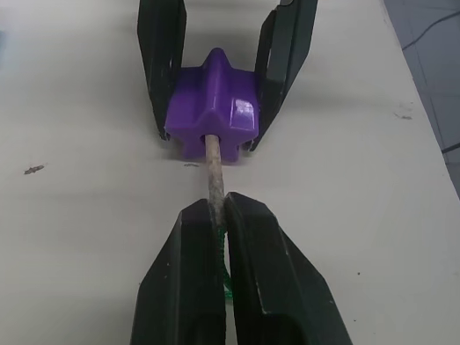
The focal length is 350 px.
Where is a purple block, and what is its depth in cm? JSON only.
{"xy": [215, 101], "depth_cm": 11.7}
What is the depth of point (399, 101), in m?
0.156
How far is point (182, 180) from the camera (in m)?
0.133
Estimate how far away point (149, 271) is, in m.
0.073
